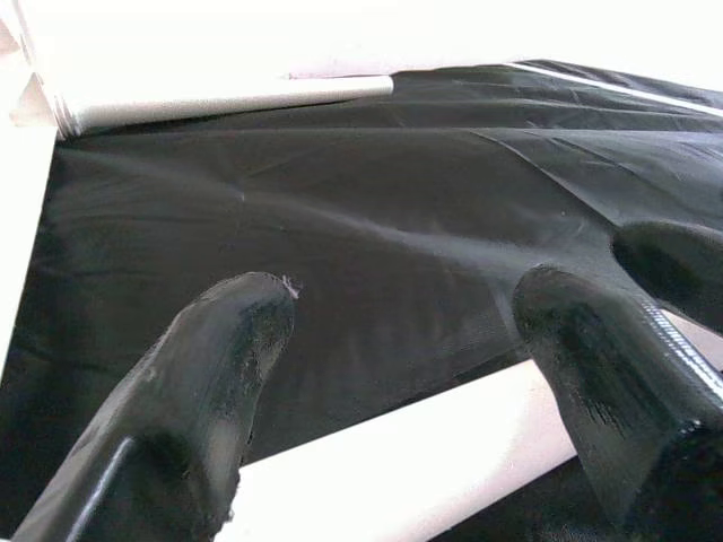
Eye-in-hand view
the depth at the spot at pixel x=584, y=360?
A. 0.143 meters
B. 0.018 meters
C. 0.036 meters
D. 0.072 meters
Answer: D.
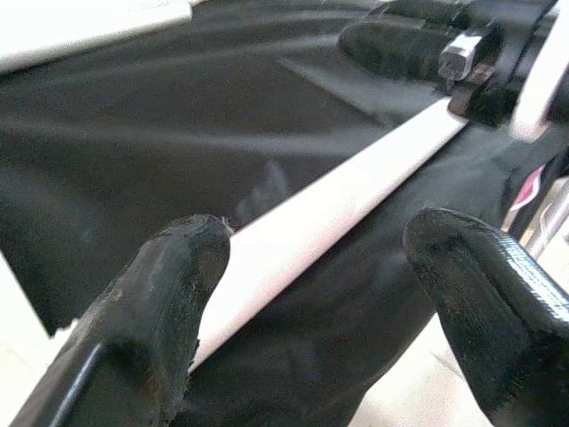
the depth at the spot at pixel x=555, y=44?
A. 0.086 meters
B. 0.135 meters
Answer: B.
